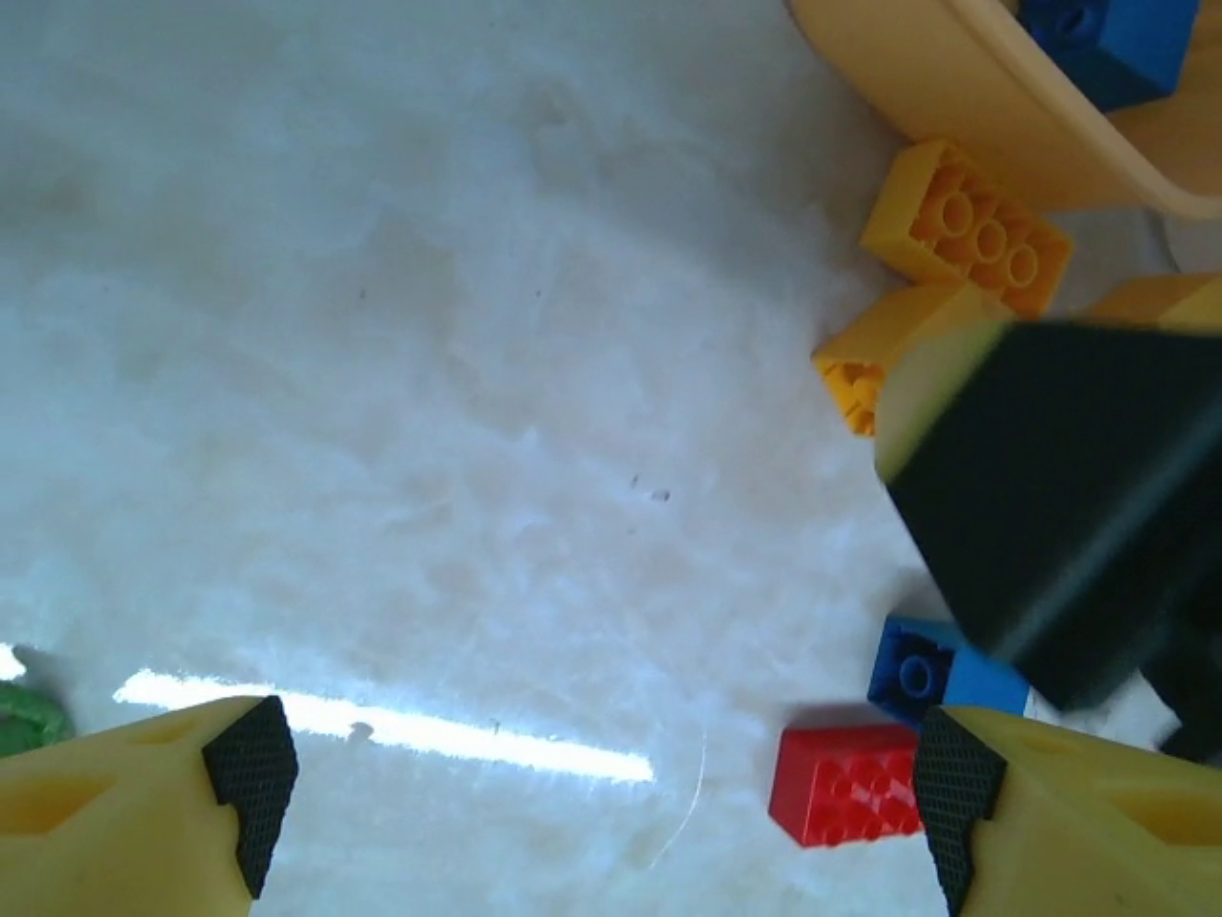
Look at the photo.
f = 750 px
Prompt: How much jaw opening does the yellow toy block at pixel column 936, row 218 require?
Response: 34mm.

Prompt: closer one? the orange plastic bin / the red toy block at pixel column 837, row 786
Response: The orange plastic bin.

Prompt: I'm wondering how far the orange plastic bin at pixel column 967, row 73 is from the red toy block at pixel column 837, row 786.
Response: 209mm.

